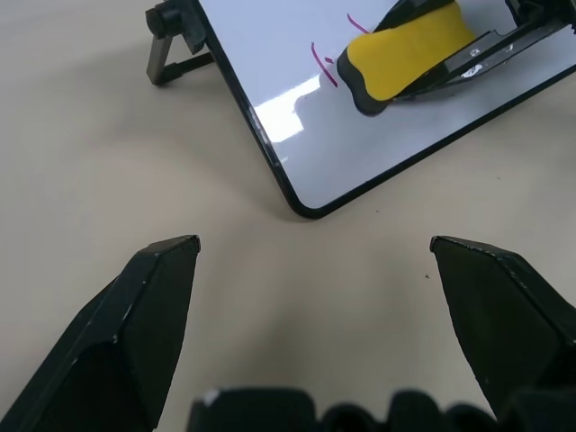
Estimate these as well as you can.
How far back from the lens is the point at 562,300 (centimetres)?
6.5
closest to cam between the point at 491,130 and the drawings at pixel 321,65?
drawings at pixel 321,65
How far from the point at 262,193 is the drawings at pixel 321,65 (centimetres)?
7.1
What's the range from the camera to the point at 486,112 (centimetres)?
20.6
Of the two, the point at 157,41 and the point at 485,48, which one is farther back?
point at 157,41
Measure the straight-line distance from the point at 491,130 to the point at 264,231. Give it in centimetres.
14.8
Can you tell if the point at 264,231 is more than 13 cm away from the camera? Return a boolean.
true
